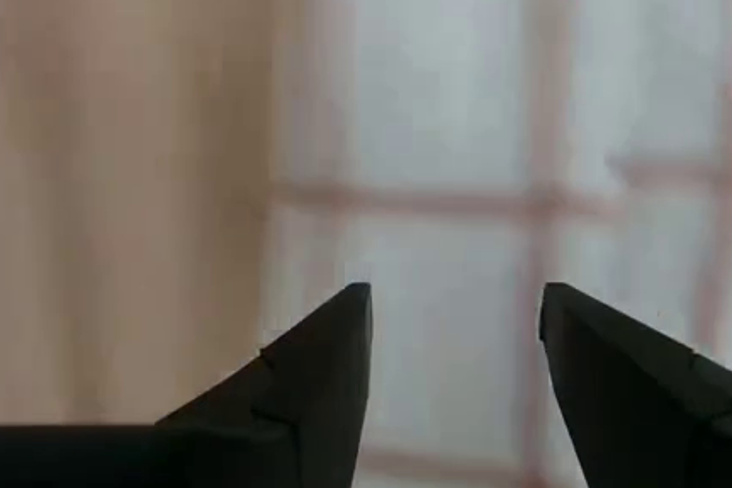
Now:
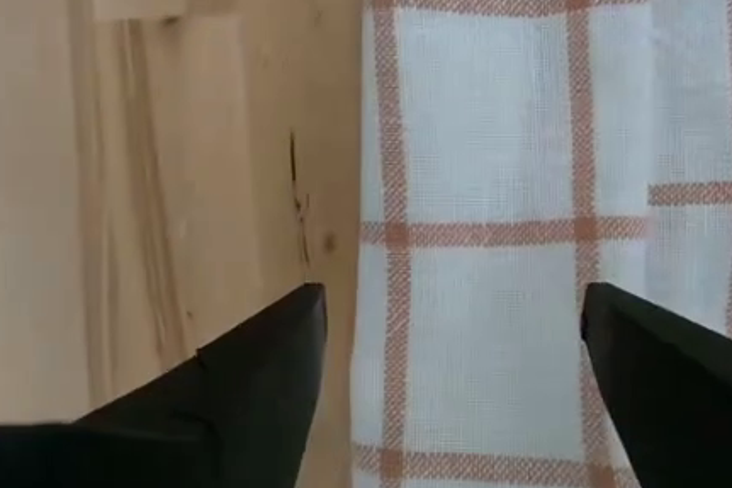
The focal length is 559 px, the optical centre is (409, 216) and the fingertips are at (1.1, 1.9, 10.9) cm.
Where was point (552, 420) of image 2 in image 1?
[492, 422]
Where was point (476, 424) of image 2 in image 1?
[410, 421]
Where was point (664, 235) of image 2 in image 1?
[632, 214]
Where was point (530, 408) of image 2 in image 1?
[467, 407]
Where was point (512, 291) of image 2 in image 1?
[452, 274]
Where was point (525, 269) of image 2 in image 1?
[468, 250]
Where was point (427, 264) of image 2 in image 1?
[358, 240]
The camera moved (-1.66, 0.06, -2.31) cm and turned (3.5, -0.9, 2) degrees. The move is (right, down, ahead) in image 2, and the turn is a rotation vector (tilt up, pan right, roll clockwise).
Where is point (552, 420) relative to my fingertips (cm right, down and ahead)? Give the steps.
Same point in image 1: (492, 422)
Lens distortion: small
Without the rotation = (492, 422) rotated by (-3.5, 0.9, -2) degrees = (511, 459)
Parallax in x = 511 - 552 = -41 px
Pixels from centre = 511 - 409 = 102 px
Depth = (focal length × move right - pixels from centre × move ahead) / parallax = (559 × (-1.66) - 102 × (-2.31)) / (-41) = (-927.94 - (-235.62)) / (-41) = -692.32 / (-41) = 16.9 cm
Right of the camera = (x - centre x) × depth / focal length = (552 - 409) × 16.9 / 559 = 4.3 cm
Down from the camera = (y - centre y) × depth / focal length = (420 - 216) × 16.9 / 559 = 6.2 cm
Offset = (right, down, depth) - fingertips = (4.3, 6.2, 16.9) - (1.1, 1.9, 10.9) = (3.2, 4.3, 6.0) cm
Between the fingers? no
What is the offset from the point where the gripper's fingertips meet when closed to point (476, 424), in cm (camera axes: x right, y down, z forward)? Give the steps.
Same point in image 1: (410, 421)
Lens distortion: small
Without the rotation = (410, 421) rotated by (-3.5, 0.9, -2) degrees = (427, 460)
Parallax in x = 427 - 476 = -49 px
Pixels from centre = 427 - 409 = 18 px
Depth = (focal length × move right - pixels from centre × move ahead) / parallax = (559 × (-1.66) - 18 × (-2.31)) / (-49) = (-927.94 - (-41.58)) / (-49) = -886.36 / (-49) = 18.1 cm
Right of the camera = (x - centre x) × depth / focal length = (476 - 409) × 18.1 / 559 = 2.2 cm
Down from the camera = (y - centre y) × depth / focal length = (424 - 216) × 18.1 / 559 = 6.7 cm
Offset = (right, down, depth) - fingertips = (2.2, 6.7, 18.1) - (1.1, 1.9, 10.9) = (1.1, 4.8, 7.2) cm
Between the fingers? no
